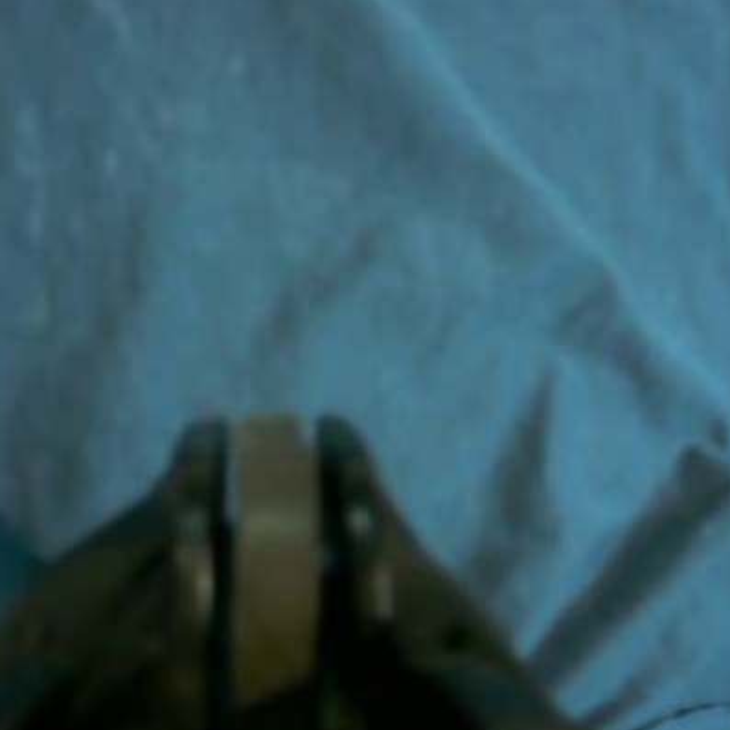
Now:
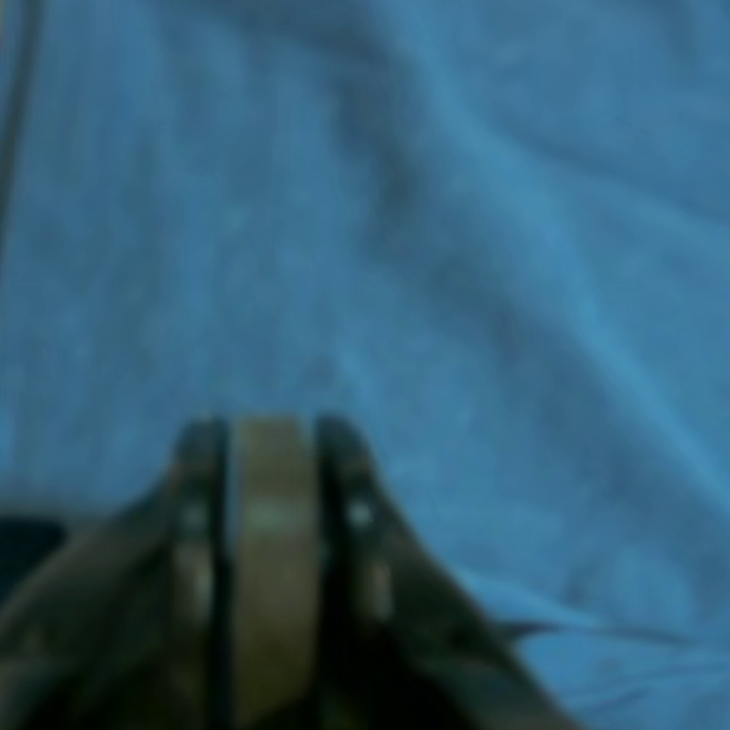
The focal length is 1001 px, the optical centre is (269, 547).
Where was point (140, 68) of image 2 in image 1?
out of view
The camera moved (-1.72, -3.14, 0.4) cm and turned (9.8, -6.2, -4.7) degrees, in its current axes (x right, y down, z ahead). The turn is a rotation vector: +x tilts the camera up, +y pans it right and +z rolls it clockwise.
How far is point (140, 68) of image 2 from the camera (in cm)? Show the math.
In image 1: out of view, so can't triangulate
Depth by eye: about 19.5 cm
